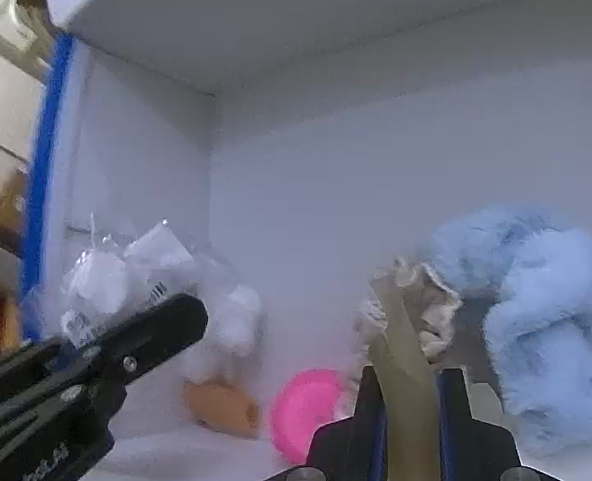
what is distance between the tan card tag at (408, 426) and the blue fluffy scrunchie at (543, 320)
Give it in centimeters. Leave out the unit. 4.6
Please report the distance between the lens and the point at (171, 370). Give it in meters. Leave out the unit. 0.289
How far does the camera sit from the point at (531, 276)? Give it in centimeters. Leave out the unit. 12.7
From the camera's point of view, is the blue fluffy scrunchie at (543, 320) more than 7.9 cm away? Yes
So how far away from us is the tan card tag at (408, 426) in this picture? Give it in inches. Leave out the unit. 4.6
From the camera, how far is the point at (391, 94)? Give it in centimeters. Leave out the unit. 24.1
